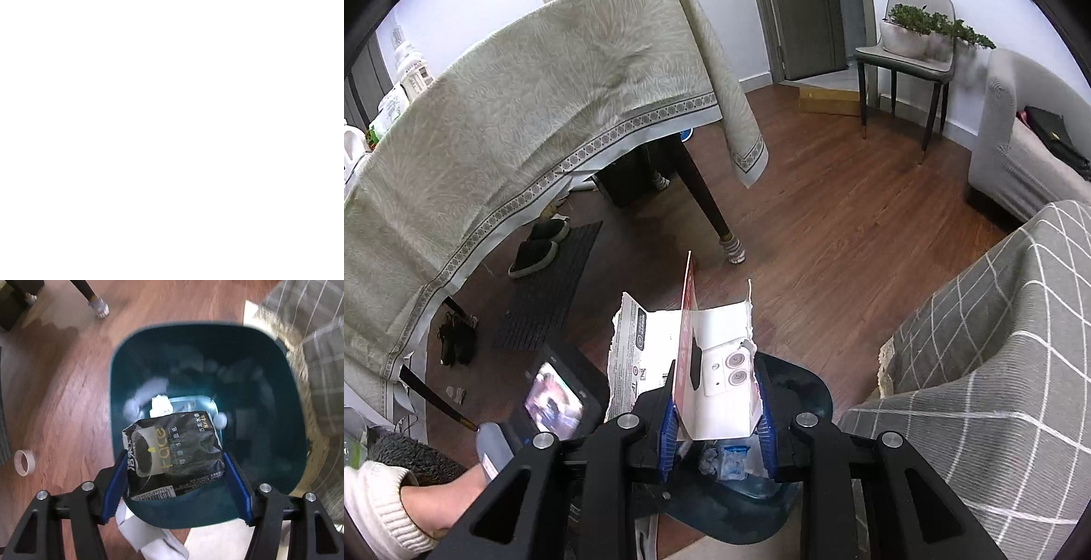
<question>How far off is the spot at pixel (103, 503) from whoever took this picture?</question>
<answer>About 6.6 cm</answer>
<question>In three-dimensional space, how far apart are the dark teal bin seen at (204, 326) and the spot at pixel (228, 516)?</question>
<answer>About 22.1 cm</answer>
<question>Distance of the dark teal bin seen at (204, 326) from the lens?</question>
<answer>About 18.4 cm</answer>
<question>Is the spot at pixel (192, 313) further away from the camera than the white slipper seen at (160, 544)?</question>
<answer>Yes</answer>
